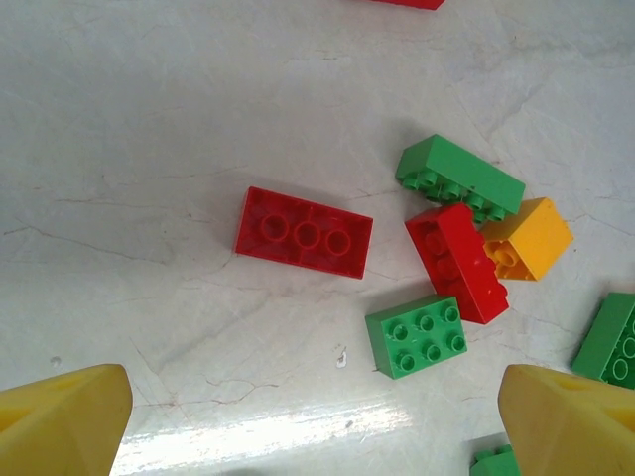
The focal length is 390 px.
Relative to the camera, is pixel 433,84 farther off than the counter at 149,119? Yep
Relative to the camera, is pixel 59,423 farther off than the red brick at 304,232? Nope
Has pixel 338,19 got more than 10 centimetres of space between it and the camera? Yep
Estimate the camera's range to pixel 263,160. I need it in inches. Around 8.1 inches.
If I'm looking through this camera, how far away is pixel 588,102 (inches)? Roughly 11.0 inches from the viewpoint.
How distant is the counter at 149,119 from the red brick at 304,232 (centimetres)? 9.3 centimetres or so.
